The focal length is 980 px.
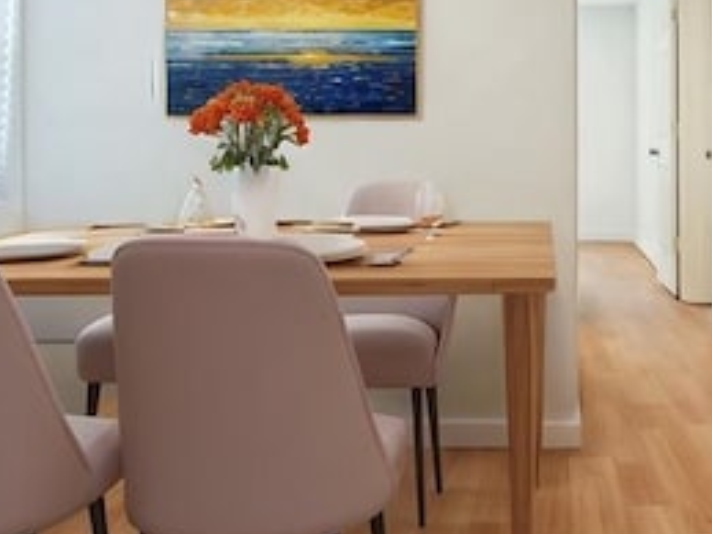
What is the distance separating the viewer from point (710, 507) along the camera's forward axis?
2771 millimetres

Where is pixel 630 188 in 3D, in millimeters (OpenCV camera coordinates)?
(2729, -769, 9445)

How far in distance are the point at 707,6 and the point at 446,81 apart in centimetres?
317

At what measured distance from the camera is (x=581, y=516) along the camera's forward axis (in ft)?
9.12

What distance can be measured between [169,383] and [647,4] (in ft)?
23.9

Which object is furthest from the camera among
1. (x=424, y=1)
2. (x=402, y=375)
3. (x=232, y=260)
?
(x=424, y=1)

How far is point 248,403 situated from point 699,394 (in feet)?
9.29

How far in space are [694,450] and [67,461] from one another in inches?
87.2

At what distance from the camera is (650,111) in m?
8.04

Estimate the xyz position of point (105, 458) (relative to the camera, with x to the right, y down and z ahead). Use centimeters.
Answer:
(-45, 35, 196)

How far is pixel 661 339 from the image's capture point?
5.08 m

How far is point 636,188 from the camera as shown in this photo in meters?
9.26

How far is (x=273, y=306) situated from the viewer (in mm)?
1597

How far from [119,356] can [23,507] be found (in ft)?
0.99

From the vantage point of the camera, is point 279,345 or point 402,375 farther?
point 402,375

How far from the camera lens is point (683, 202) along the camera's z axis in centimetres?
606

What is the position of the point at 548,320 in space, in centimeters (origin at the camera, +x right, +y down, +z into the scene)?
(67, 19, 340)

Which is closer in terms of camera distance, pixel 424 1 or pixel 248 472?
pixel 248 472

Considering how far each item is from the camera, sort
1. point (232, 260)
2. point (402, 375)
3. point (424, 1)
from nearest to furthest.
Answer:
1. point (232, 260)
2. point (402, 375)
3. point (424, 1)

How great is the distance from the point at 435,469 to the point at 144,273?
1.66m

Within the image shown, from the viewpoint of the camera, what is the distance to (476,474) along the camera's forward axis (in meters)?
3.20

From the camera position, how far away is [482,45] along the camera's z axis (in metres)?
3.38
